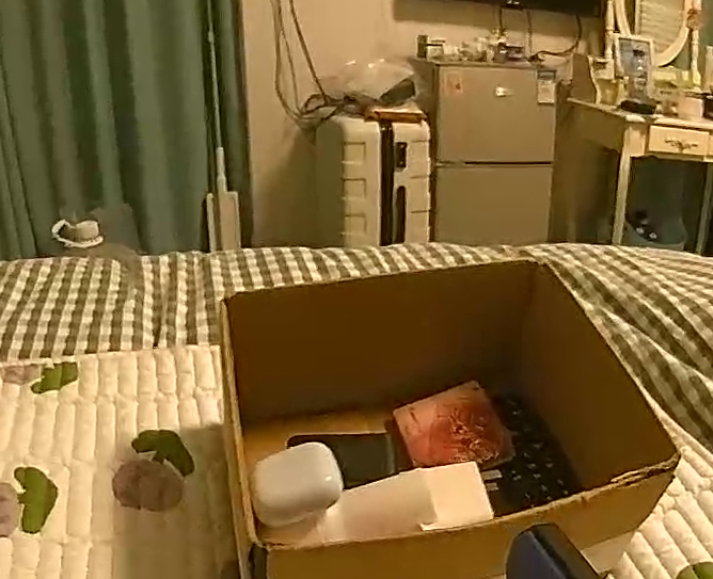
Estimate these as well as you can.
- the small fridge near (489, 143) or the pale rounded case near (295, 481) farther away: the small fridge
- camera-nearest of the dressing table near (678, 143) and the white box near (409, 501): the white box
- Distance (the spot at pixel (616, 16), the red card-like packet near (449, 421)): 85.6 inches
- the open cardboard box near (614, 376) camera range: 14.0 inches
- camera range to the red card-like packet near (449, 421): 17.0 inches
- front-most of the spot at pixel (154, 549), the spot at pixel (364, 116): the spot at pixel (154, 549)
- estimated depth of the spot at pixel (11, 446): 14.8 inches
